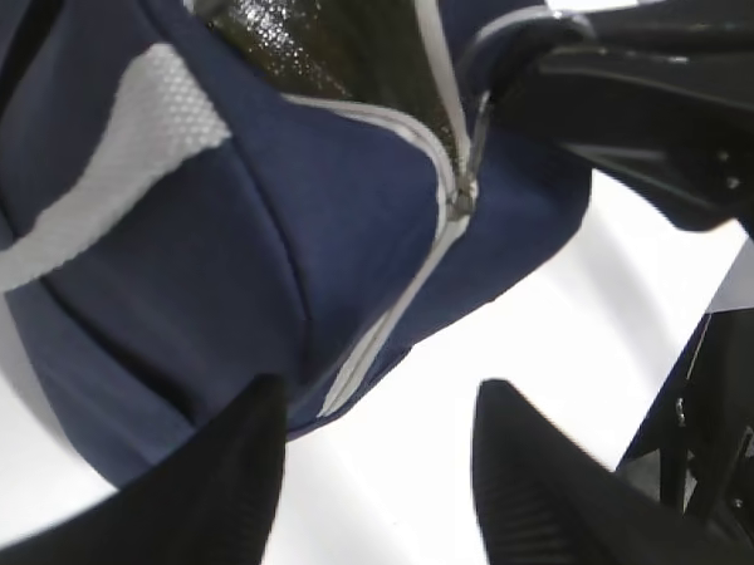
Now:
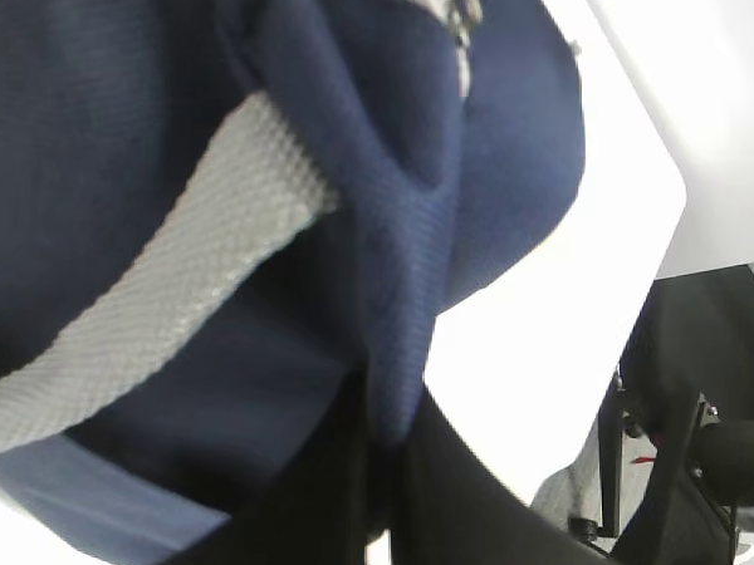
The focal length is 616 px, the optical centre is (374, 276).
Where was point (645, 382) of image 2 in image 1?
[709, 420]
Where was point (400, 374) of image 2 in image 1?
moved
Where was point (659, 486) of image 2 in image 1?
[696, 513]
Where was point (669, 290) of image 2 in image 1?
[740, 327]
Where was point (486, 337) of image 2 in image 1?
[524, 352]
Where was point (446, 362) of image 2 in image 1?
[482, 372]
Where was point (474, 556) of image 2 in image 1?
on the gripper
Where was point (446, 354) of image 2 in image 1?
[483, 365]
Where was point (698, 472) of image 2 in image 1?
[737, 503]
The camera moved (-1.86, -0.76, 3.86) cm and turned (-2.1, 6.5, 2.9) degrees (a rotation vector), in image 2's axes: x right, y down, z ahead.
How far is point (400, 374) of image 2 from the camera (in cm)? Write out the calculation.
In image 1: it moved, so can't triangulate
Estimated depth ≈ 9.2 cm
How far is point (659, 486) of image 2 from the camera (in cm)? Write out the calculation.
In image 1: (696, 513)
Lens distortion: small
Without the rotation = (696, 513) rotated by (2.1, -6.5, -2.9) degrees = (618, 462)
Disparity in x = 618 - 659 = -41 px
Pixels from centre = 618 - 374 = 244 px
Depth = (focal length * move right - pixels from centre * move ahead) / disparity = (616 * (-1.86) - 244 * 3.86) / (-41) = (-1145.76 - 941.84) / (-41) = -2087.6 / (-41) = 50.9 cm
